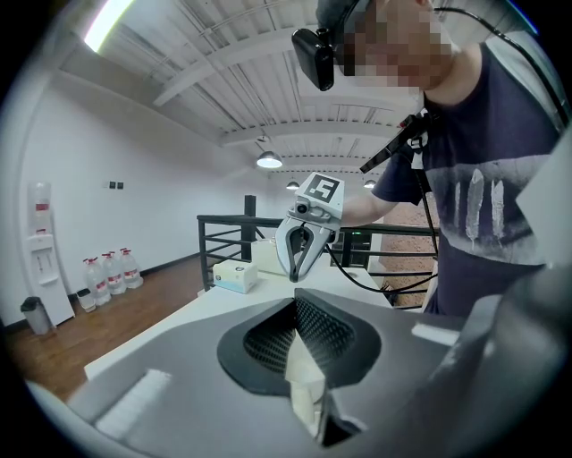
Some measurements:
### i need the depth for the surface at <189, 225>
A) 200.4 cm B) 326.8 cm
A

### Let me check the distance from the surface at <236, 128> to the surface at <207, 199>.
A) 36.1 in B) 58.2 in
B

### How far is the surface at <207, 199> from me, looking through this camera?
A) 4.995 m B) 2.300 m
B

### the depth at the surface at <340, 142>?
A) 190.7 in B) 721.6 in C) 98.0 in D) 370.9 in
C

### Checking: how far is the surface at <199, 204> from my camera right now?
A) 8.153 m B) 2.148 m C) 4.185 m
B

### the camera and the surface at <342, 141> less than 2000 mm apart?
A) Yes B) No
B

